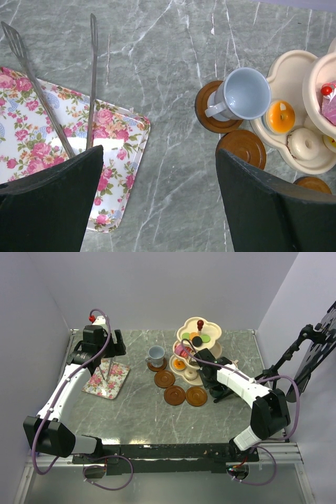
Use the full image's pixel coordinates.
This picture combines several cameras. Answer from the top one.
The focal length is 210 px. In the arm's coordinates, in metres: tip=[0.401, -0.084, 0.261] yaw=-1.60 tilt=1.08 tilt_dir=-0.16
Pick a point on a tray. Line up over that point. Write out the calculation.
Tray: at (113, 157)
Going straight down, the gripper lands at: (136, 159)
Error right in the picture ≈ -0.040 m
Error up in the picture ≈ 0.003 m
Picture right, in the arm's axes = (cos(yaw), sin(yaw)) = (cos(-1.60), sin(-1.60)) = (-0.029, -1.000)
Picture up, in the arm's axes = (-sin(yaw), cos(yaw)) = (1.000, -0.029)
Move = error right × picture right + error up × picture up = -0.040 × (-0.029, -1.000) + 0.003 × (1.000, -0.029) = (0.004, 0.040) m
New position = tip + move = (0.401, -0.084) + (0.004, 0.040) = (0.405, -0.044) m
Distance to move = √(0.004² + 0.040²) = 0.040 m
Lined up before the move (within 0.02 m)? 0.040 ≥ 0.02, so no
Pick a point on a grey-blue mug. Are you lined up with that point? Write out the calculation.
Grey-blue mug: at (243, 94)
Going straight down, the gripper lands at: (136, 159)
Error right in the picture ≈ 0.187 m
Error up in the picture ≈ 0.118 m
Picture right, in the arm's axes = (cos(yaw), sin(yaw)) = (cos(-1.60), sin(-1.60)) = (-0.029, -1.000)
Picture up, in the arm's axes = (-sin(yaw), cos(yaw)) = (1.000, -0.029)
Move = error right × picture right + error up × picture up = 0.187 × (-0.029, -1.000) + 0.118 × (1.000, -0.029) = (0.113, -0.190) m
New position = tip + move = (0.401, -0.084) + (0.113, -0.190) = (0.514, -0.274) m
Distance to move = √(0.113² + (-0.190)²) = 0.221 m
Lined up (within 0.02 m)? 0.221 ≥ 0.02, so no
